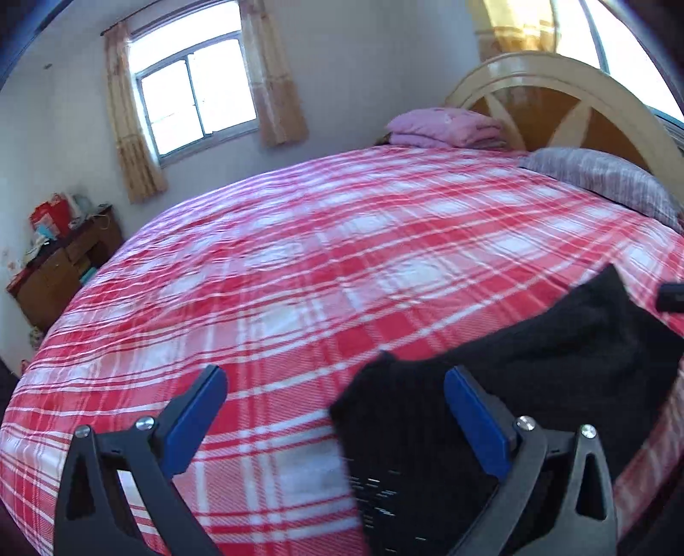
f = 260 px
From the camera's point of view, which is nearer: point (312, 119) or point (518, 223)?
point (518, 223)

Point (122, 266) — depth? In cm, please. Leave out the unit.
53.7

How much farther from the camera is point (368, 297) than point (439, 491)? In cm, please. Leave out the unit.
18.1

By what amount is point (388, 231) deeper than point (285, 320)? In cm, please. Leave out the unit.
11.6

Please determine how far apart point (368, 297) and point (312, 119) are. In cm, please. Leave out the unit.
207.5

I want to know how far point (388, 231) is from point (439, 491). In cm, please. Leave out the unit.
35.3

